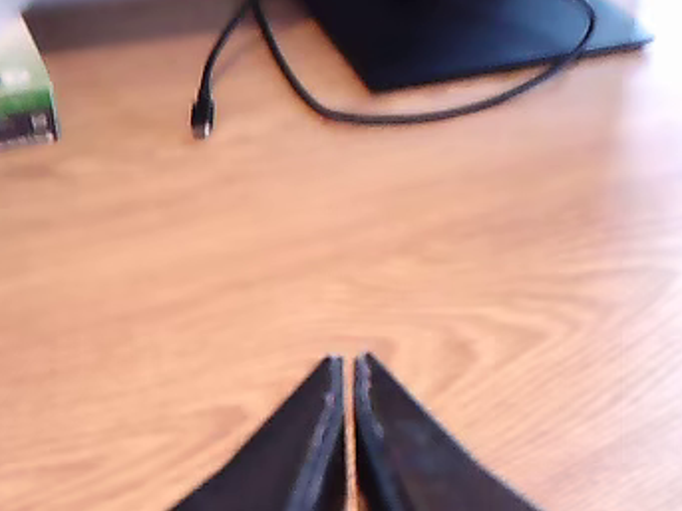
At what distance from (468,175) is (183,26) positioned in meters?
0.197

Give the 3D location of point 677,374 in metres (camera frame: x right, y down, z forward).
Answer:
(0.123, 0.043, 0.338)

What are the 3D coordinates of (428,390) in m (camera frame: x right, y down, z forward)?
(0.031, 0.048, 0.324)

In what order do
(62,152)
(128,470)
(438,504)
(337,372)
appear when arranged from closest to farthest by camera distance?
(438,504), (337,372), (128,470), (62,152)

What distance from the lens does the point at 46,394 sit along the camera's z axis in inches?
12.22

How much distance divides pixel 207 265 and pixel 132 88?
141mm

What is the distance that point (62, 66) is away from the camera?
0.467 meters

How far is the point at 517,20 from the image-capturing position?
52.4cm

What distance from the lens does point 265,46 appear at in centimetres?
49.8

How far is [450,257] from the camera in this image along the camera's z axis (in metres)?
0.377

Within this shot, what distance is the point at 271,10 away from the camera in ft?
1.730

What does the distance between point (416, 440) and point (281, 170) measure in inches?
12.49

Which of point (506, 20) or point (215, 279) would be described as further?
point (506, 20)

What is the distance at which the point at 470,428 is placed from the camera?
0.313 meters

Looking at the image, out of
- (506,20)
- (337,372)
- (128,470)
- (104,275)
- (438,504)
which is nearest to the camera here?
(438,504)

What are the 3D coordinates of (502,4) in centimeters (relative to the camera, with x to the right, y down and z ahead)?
(9.8, -15.2, 53.8)

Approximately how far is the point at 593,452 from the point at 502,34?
0.913 feet

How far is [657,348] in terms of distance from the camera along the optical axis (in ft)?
1.139

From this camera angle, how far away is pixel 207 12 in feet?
1.712

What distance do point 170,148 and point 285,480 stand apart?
1.122 ft

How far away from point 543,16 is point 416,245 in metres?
0.220

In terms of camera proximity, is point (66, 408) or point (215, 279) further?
point (215, 279)
